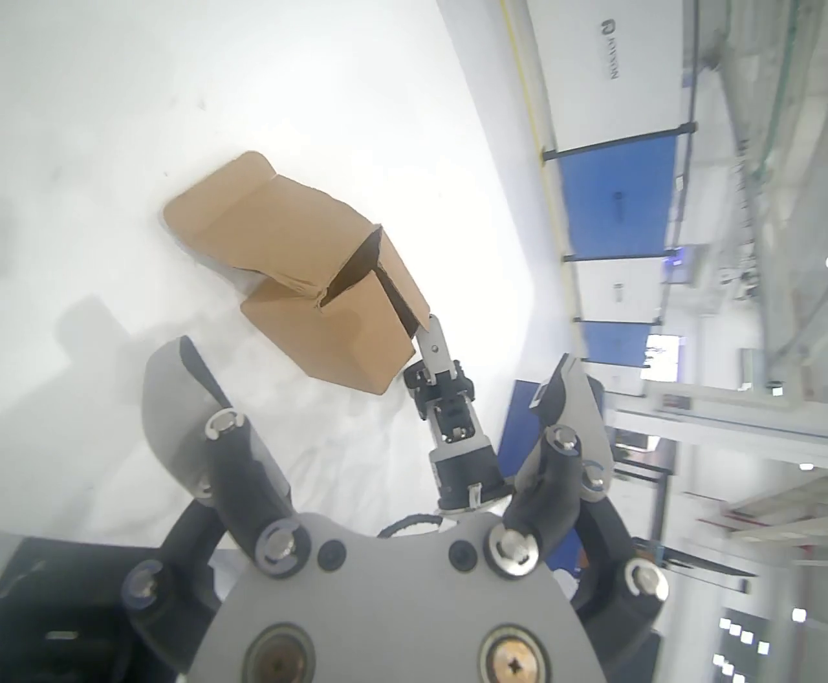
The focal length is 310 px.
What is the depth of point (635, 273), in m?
3.483
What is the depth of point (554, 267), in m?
3.590
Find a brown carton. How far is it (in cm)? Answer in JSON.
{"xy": [340, 302], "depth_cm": 16.6}
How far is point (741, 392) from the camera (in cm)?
425.8
